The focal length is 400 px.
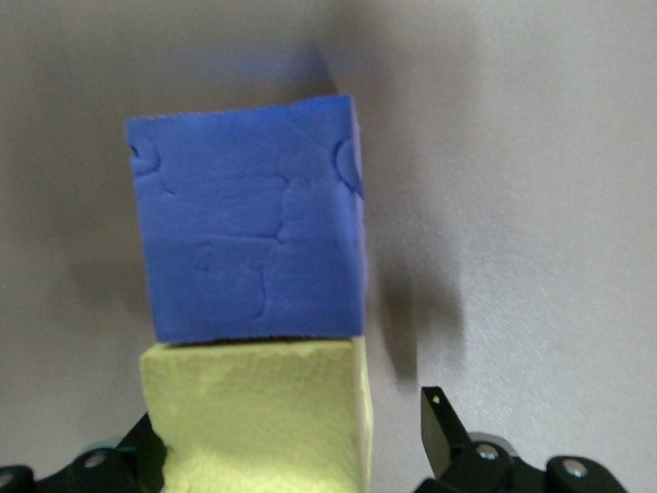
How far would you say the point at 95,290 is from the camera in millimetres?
173

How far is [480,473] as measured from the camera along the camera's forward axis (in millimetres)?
95

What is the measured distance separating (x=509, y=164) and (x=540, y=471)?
0.10 meters

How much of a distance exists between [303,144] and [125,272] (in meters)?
0.11

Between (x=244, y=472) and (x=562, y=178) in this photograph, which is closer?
(x=244, y=472)

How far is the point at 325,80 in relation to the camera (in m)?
0.15

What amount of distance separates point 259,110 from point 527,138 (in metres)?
0.10

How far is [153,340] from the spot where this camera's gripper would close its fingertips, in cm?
7.0

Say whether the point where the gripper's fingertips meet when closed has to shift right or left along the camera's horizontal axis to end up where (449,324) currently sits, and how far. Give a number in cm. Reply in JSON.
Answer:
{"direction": "right", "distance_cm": 5.8}

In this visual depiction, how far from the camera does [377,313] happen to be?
0.525 ft

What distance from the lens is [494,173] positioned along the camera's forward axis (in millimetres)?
149

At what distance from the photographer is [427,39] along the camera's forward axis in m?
0.15

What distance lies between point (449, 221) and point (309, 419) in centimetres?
9.0

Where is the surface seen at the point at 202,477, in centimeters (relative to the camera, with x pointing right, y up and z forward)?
(-3.6, -6.4, 11.1)

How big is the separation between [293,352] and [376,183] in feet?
0.26

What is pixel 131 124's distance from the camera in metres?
0.11

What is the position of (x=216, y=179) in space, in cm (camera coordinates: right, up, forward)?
(-3.0, 1.8, 10.3)

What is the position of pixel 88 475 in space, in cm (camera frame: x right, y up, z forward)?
(-6.0, -5.6, 9.7)

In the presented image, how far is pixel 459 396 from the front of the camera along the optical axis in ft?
0.53

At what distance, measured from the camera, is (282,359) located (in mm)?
104

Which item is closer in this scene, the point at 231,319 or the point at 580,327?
the point at 231,319

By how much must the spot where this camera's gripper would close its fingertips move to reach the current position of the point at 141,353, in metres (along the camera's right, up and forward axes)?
(-0.073, 0.013, 0.010)

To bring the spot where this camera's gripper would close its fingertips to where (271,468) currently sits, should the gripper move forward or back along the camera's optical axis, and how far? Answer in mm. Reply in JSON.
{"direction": "back", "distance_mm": 56}

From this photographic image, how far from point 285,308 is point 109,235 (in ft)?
0.35

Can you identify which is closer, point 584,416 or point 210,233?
point 210,233
